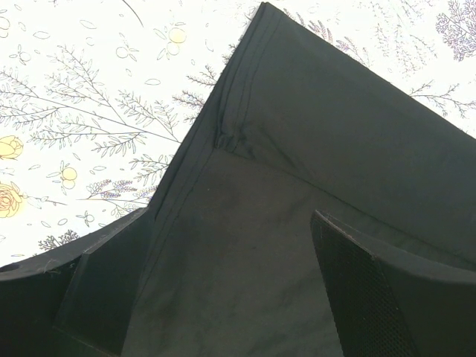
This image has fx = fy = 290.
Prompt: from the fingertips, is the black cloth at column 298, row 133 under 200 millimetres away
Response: yes

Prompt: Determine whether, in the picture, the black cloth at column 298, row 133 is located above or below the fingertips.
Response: above

